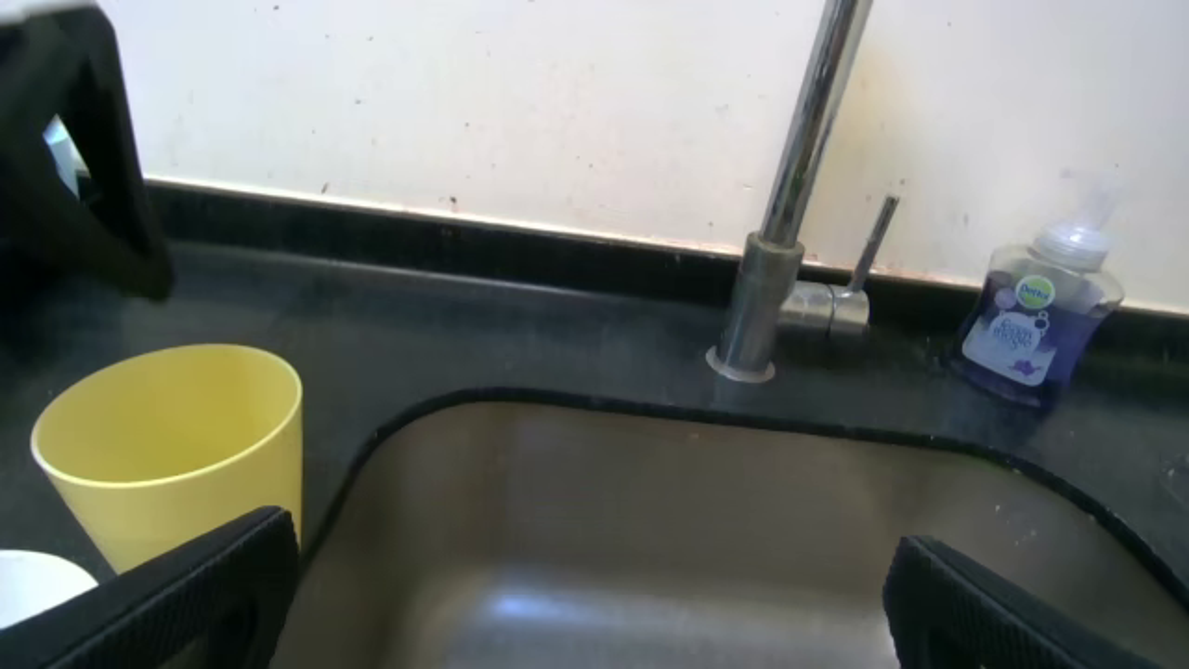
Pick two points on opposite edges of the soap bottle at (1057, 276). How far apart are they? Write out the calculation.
True size ≈ 14.4 cm
Edge pixels: (986, 386), (1110, 197)
Apparent size = √((1110 − 986)² + (386 − 197)²) = 226 px
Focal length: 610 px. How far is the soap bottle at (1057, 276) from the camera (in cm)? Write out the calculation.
Depth = focal length × true size ÷ apparent size = 610 × 14.4 ÷ 226 = 38.9 cm
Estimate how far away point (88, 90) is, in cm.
16.2
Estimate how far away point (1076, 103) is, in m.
0.423
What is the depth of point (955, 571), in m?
0.081
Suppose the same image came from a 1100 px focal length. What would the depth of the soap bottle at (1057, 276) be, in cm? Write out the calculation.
Depth = focal length × true size ÷ apparent size = 1100 × 14.4 ÷ 226 = 70.1 cm
